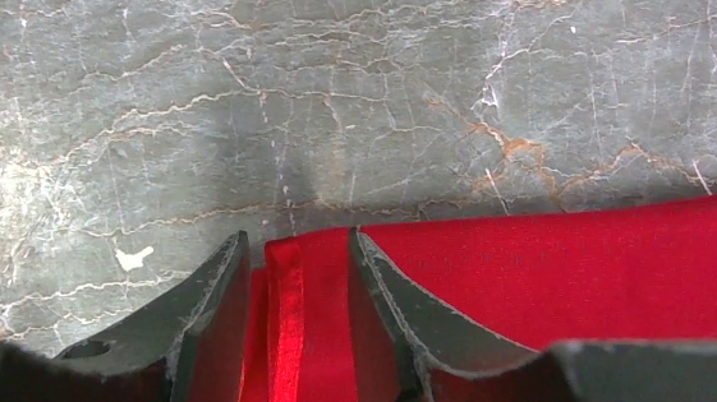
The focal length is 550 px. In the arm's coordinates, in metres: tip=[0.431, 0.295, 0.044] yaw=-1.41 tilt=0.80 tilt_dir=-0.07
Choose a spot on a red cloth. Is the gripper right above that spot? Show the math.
Red cloth: pixel (688, 269)
Where the gripper would land: (277, 224)
Offset right in the image ≈ 0.160 m
Offset up in the image ≈ -0.025 m
Image right, in the arm's axes = (cos(yaw), sin(yaw)) = (cos(-1.41), sin(-1.41)) = (0.160, -0.987)
Image up, in the arm's axes = (-sin(yaw), cos(yaw)) = (0.987, 0.160)
Move = offset right × image right + offset up × image up = 0.160 × (0.160, -0.987) + (-0.025) × (0.987, 0.160) = (0.001, -0.162) m
Goal = tip + move = (0.431, 0.295) + (0.001, -0.162) = (0.432, 0.133) m
Length of the move = √(0.001² + (-0.162)²) = 0.162 m
Lined up (within 0.02 m)? 0.162 ≥ 0.02, so no
